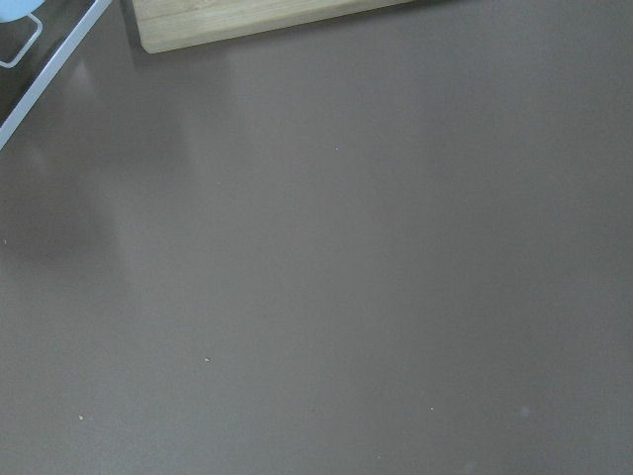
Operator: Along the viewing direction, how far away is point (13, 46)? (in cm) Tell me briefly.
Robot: Looks like 35.4 centimetres.
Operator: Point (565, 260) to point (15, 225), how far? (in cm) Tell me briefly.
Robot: Looks like 44.8 centimetres.
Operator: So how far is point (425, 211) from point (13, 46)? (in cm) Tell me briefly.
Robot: About 35.0 centimetres.
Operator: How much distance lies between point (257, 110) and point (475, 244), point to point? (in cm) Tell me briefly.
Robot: Roughly 20.9 centimetres in a straight line.
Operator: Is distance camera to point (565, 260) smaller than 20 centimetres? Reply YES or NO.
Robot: NO
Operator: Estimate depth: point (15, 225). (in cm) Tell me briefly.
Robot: That's 36.3 centimetres.
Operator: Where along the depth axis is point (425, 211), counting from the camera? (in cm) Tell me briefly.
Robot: About 37.8 centimetres from the camera.
